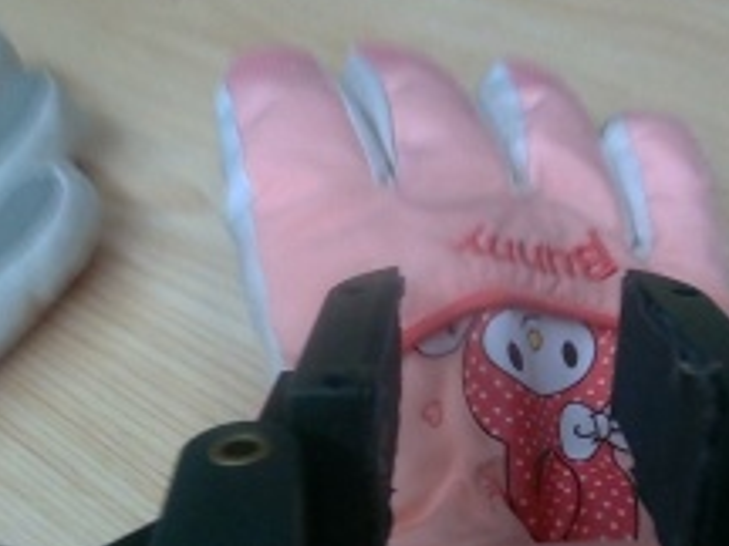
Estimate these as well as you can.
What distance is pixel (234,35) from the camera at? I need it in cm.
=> 24.2 cm.
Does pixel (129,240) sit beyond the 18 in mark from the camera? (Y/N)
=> N.
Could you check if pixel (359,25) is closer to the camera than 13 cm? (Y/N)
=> N.
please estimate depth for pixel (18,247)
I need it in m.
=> 0.177 m.
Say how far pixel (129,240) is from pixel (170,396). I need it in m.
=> 0.049 m.
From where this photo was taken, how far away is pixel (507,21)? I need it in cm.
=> 22.6 cm.
